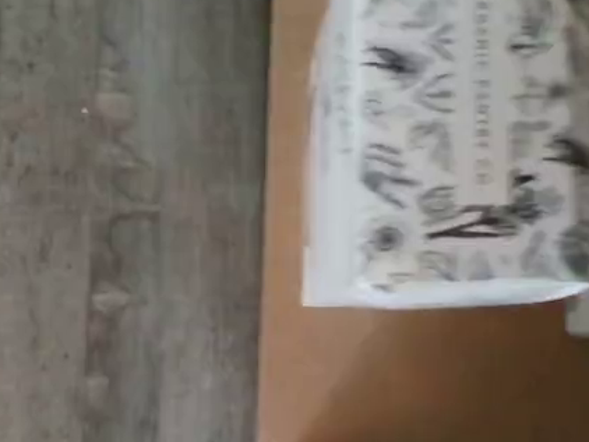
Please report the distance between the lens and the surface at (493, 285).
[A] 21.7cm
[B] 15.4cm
A

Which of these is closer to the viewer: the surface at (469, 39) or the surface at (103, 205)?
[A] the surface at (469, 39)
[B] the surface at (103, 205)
A

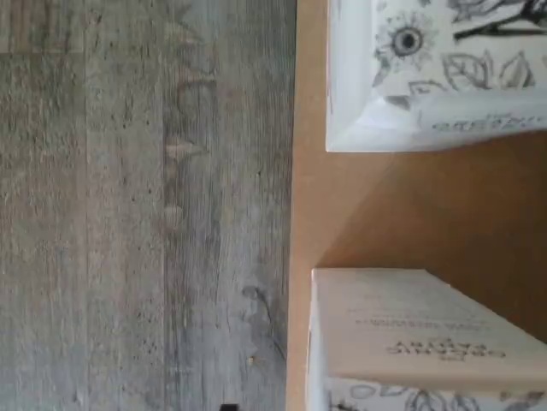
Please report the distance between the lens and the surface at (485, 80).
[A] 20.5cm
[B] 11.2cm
B

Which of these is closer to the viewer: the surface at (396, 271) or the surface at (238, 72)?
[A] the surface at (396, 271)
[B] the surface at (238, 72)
A

